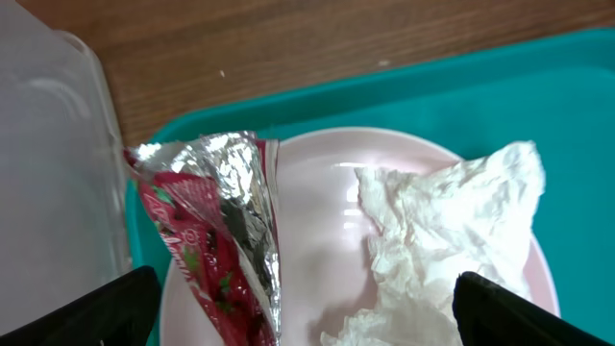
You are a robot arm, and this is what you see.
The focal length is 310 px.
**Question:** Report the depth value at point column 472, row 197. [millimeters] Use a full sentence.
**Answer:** The estimated depth of point column 472, row 197 from the camera is 137 mm.

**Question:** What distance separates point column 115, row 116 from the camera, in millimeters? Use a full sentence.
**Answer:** The camera sees point column 115, row 116 at a depth of 173 mm.

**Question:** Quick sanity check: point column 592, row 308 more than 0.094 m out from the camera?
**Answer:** yep

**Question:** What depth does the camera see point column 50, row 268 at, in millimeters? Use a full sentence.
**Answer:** Relative to the camera, point column 50, row 268 sits at a depth of 165 mm.

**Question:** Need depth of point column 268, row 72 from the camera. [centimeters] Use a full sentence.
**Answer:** Point column 268, row 72 appears at a camera distance of 17.5 cm.

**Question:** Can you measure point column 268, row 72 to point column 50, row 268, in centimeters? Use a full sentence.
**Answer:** The 3D distance between point column 268, row 72 and point column 50, row 268 comes to 15.8 cm.

